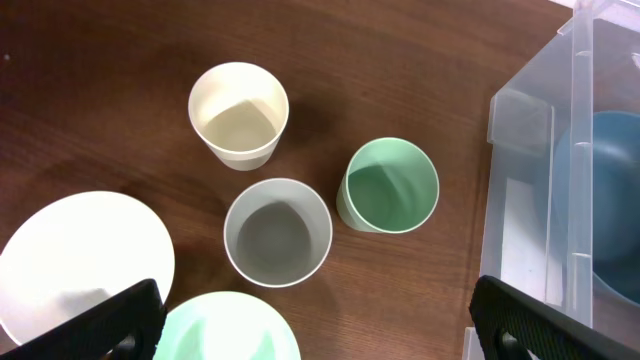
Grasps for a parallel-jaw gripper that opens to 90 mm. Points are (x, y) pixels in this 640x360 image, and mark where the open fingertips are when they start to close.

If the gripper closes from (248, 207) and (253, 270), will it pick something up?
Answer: No

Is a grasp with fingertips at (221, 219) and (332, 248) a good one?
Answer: Yes

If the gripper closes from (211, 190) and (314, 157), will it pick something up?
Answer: No

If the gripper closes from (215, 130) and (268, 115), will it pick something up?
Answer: No

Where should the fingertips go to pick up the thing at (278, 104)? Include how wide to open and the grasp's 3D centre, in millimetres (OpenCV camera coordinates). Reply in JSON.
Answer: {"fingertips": [[186, 128], [294, 115]], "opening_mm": 90, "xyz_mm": [-67, -50, 275]}

